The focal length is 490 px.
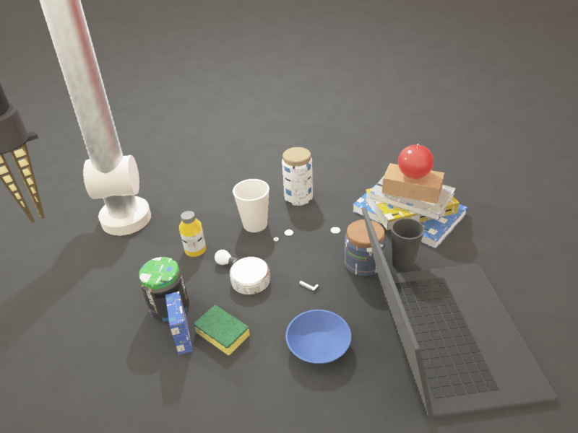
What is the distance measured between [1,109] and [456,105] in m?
1.391

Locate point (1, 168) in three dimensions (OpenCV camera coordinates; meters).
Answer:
(-0.407, -0.068, 0.700)

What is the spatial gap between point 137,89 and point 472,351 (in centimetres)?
152.3

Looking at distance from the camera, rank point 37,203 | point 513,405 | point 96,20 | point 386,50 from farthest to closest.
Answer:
point 96,20 → point 386,50 → point 513,405 → point 37,203

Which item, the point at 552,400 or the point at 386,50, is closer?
the point at 552,400

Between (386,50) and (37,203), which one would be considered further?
(386,50)

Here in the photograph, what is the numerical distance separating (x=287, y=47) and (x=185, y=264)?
1.325 meters

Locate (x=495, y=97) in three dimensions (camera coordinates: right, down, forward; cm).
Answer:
(70.1, -40.7, 168.1)

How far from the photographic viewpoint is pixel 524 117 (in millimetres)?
1565

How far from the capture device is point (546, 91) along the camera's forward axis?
1.694 metres

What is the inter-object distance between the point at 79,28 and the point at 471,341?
3.147 ft

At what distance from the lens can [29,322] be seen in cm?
101.6

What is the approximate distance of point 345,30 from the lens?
2.257 metres

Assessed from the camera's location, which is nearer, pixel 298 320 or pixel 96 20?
pixel 298 320

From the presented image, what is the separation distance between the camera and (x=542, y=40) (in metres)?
2.046

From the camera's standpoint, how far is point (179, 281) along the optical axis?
0.962m

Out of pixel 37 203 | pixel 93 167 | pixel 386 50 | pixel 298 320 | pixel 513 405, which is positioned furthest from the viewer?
pixel 386 50

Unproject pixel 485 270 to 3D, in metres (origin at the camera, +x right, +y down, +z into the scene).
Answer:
(0.422, 0.116, 1.064)

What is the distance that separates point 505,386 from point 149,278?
2.173 ft

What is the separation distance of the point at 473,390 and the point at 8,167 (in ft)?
2.639

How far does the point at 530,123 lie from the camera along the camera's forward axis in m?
1.535

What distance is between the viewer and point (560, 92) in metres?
1.685

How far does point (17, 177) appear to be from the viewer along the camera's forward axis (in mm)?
1443
